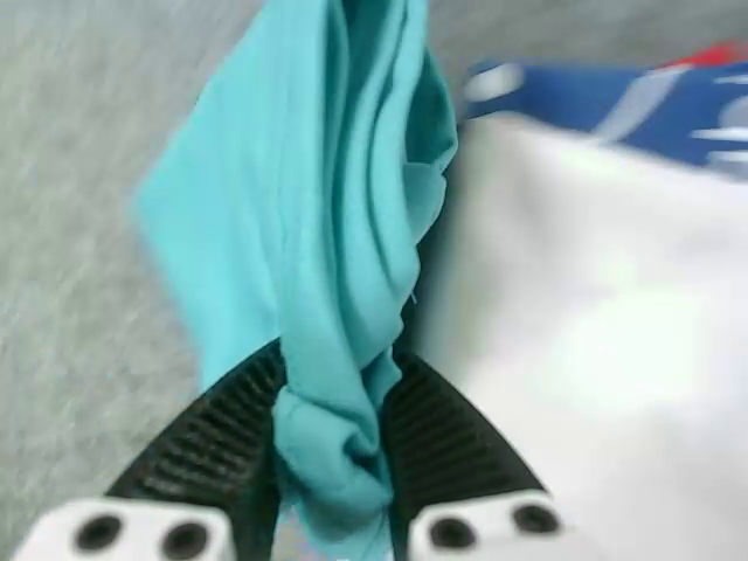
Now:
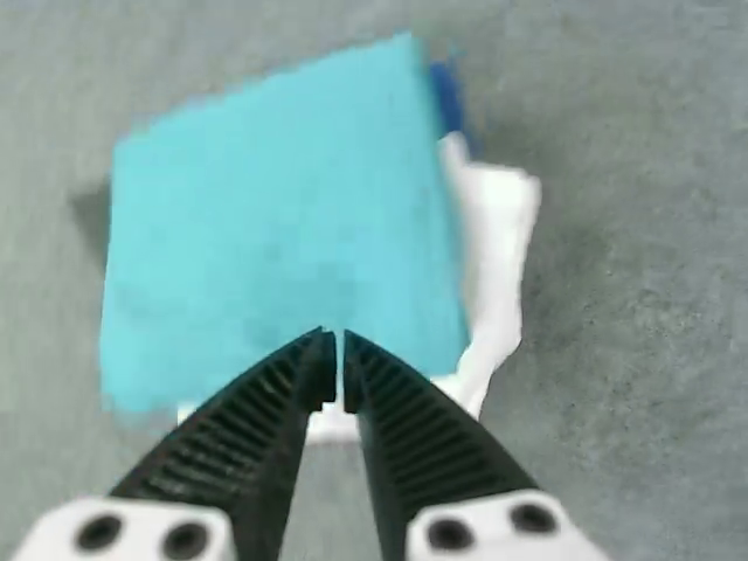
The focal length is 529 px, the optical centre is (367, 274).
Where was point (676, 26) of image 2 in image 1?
out of view
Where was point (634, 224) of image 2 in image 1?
out of view
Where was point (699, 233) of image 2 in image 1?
out of view
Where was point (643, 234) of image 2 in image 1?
out of view
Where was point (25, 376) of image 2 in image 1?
[188, 376]
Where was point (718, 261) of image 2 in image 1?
out of view
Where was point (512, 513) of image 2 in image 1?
on the gripper
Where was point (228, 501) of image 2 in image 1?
on the gripper
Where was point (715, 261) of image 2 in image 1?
out of view
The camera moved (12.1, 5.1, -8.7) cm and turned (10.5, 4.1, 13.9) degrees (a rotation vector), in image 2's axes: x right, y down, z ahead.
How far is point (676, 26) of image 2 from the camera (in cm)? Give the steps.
Same point in image 1: out of view, so can't triangulate
Estimated depth ≈ 31.2 cm
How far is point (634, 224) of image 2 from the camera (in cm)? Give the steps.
Same point in image 1: out of view, so can't triangulate
Estimated depth ≈ 30.5 cm
